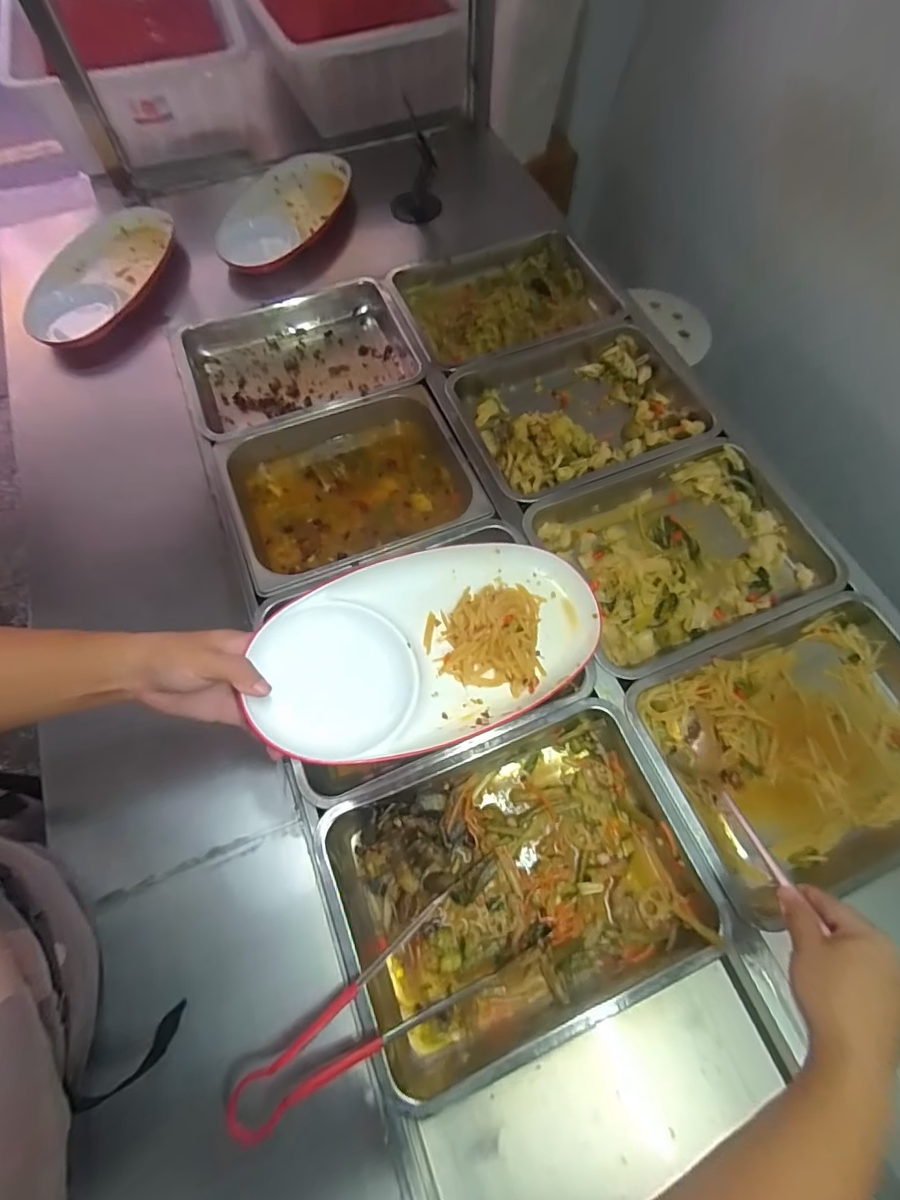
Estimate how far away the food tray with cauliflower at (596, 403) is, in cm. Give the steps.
Edges: (476, 445), (674, 369)
Physical span ≈ 32.0 cm
Span in the image = √((674 − 476)² + (445 − 369)²) = 212 px
Focal length ≈ 530 px
Depth = focal length × physical span / span in the image = 530 × 32.0 / 212 = 80.0 cm
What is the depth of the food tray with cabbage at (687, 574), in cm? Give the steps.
Edges: (598, 654), (830, 553)
Physical span ≈ 33.4 cm
Span in the image = √((830 − 598)² + (654 − 553)²) = 253 px
Depth = focal length × physical span / span in the image = 530 × 33.4 / 253 = 70.0 cm
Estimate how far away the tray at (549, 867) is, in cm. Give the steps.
Edges: (367, 999), (695, 856)
Physical span ≈ 36.1 cm
Span in the image = √((695 − 367)² + (999 − 856)²) = 358 px
Depth = focal length × physical span / span in the image = 530 × 36.1 / 358 = 53.4 cm
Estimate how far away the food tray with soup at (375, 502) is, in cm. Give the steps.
Edges: (237, 526), (462, 453)
Physical span ≈ 33.2 cm
Span in the image = √((462 − 237)² + (526 − 453)²) = 237 px
Depth = focal length × physical span / span in the image = 530 × 33.2 / 237 = 74.2 cm
